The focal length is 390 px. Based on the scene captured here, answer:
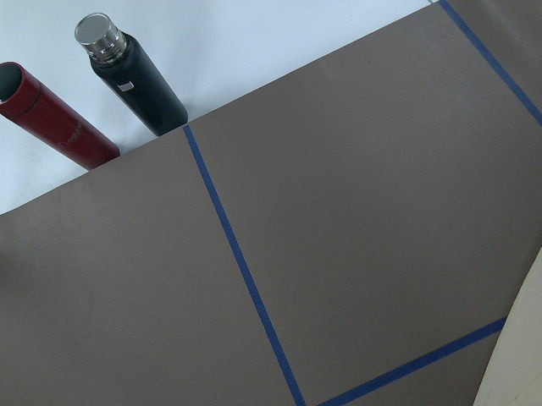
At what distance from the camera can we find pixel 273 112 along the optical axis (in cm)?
54.1

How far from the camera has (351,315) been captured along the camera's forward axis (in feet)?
1.452

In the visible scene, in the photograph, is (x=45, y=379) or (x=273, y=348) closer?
(x=273, y=348)

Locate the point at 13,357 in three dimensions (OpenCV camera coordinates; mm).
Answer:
(-326, 193, 495)

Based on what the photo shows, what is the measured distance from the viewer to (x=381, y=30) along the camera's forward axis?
55.1 cm

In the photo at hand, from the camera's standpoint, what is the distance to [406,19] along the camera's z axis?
55.0 centimetres

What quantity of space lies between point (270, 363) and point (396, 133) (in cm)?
31.9

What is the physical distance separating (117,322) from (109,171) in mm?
209

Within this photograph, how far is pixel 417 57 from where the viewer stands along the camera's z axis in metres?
0.528

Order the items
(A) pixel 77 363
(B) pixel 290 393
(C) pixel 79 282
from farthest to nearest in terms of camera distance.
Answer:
1. (C) pixel 79 282
2. (A) pixel 77 363
3. (B) pixel 290 393

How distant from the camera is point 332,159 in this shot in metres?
0.505

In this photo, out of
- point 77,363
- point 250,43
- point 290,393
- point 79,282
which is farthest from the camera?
point 250,43

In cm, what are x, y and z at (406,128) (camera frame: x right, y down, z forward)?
(17.1, -9.8, 50.0)

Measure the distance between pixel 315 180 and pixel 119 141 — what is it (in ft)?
1.193

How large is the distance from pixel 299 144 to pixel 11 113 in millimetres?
361

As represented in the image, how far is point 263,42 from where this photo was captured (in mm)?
701

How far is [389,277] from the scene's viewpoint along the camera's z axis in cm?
44.8

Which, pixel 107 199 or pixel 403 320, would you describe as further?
pixel 107 199

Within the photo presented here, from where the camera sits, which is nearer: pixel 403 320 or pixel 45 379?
pixel 403 320

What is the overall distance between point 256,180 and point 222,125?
0.099 meters

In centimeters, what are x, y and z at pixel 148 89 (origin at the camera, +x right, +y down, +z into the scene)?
(-17.1, -16.2, 54.7)

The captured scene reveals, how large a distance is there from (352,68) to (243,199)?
0.235m

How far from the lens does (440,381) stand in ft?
1.337
